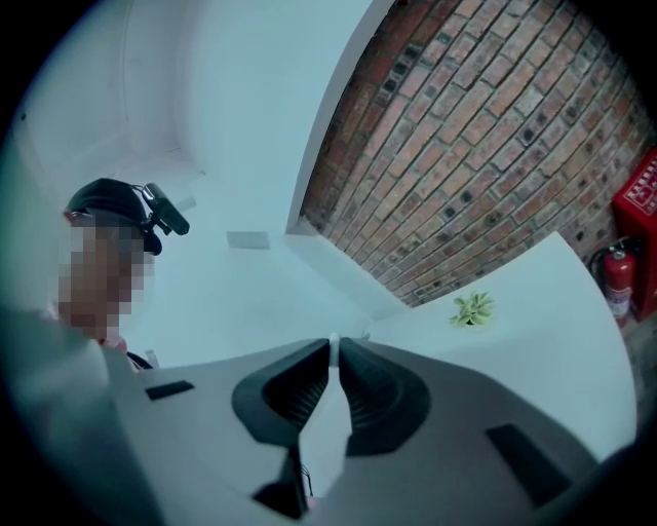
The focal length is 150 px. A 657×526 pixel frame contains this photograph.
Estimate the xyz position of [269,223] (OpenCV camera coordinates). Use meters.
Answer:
(-0.354, -0.206, 0.791)

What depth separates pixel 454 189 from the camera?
1.312 feet

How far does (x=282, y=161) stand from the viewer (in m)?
0.517

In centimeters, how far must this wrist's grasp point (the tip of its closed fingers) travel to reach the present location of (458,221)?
58.4

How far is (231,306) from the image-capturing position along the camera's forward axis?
0.644m

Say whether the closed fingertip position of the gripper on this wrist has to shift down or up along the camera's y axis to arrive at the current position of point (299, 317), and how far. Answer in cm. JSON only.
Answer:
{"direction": "down", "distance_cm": 23.1}

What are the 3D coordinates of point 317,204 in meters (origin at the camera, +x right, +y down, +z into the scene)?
(-0.086, -0.283, 0.748)

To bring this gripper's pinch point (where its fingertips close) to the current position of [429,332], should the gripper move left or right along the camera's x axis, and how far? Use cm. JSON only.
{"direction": "right", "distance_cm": 27.7}

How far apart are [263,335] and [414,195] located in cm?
84.7

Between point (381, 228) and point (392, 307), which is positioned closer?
point (381, 228)

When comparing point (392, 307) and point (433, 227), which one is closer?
point (433, 227)

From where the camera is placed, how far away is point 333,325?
787 mm

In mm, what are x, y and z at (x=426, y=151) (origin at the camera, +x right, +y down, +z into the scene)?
(284, -342, 382)

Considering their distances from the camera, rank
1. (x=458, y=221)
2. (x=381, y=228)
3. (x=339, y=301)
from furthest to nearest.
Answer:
(x=339, y=301), (x=381, y=228), (x=458, y=221)

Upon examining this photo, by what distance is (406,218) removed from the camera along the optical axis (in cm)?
55.3

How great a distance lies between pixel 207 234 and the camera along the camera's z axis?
0.765 meters

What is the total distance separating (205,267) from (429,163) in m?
1.072

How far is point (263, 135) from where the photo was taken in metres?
0.474

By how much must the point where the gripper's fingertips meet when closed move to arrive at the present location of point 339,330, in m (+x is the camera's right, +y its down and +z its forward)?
(0.030, 0.312, 0.676)

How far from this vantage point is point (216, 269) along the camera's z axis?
69.7 centimetres

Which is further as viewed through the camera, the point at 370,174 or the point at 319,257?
the point at 319,257

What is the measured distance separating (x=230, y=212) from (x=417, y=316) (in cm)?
100.9

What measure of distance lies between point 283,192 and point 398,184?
1.505 ft

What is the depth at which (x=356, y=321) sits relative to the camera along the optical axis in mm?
806

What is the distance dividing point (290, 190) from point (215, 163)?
68.0 centimetres

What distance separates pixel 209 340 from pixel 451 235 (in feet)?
3.514

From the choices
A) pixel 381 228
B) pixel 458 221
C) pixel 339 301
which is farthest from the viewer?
pixel 339 301
